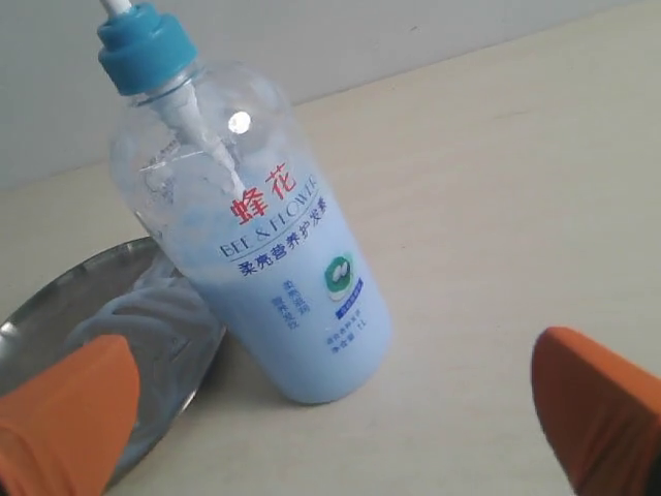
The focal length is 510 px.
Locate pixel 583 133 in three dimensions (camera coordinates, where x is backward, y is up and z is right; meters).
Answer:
(-0.380, 0.070, 0.188)

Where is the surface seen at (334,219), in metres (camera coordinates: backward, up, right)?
(-0.248, 0.004, 0.003)

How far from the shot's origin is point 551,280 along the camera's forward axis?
0.30m

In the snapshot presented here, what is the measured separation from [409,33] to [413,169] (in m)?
0.18

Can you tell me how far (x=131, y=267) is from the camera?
47.2 centimetres

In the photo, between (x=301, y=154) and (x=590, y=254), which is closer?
(x=301, y=154)

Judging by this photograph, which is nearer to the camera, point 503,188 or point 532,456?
point 532,456

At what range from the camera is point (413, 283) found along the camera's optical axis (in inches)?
13.29

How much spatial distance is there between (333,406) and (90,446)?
0.684 feet

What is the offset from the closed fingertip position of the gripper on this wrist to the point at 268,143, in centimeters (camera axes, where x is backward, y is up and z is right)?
(-8.9, 6.9, -2.6)

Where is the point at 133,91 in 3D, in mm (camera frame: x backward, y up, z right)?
(-201, 54, -76)

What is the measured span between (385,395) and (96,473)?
204mm

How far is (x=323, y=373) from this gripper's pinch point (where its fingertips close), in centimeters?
16.3

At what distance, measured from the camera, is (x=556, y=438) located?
11.1cm

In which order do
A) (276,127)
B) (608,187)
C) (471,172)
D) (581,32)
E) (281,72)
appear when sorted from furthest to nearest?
(281,72) > (581,32) > (471,172) > (608,187) > (276,127)

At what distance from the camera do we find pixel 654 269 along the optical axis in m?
0.28

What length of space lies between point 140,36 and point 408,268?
0.22m

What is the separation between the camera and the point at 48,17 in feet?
1.87

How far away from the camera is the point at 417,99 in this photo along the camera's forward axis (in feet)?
1.67

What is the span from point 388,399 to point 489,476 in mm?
65

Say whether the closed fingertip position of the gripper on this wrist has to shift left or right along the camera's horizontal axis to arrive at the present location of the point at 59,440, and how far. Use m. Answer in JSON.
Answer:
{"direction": "left", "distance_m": 0.049}

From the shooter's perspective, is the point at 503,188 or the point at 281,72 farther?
the point at 281,72

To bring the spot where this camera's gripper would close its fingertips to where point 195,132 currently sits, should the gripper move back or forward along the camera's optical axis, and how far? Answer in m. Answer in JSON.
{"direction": "forward", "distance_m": 0.081}

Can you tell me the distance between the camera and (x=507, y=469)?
23.4cm

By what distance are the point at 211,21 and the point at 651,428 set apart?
0.56 metres

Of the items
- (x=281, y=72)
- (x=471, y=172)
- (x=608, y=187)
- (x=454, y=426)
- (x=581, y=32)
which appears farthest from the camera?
(x=281, y=72)

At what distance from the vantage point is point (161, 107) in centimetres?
20.2
